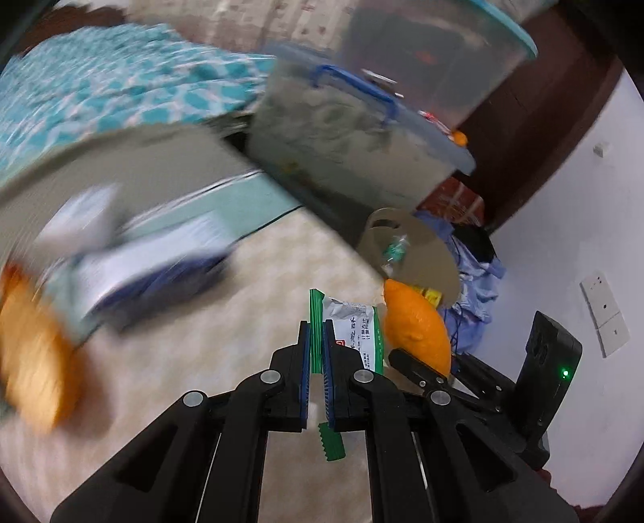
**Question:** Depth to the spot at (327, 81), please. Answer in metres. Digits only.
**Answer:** 0.313

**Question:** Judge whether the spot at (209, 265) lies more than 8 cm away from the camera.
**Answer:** yep

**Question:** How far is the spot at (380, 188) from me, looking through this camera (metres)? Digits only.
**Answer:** 0.436

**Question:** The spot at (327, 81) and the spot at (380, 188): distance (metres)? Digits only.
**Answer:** 0.222

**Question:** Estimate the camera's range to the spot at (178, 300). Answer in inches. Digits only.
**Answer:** 7.0

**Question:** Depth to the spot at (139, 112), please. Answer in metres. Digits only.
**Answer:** 0.309

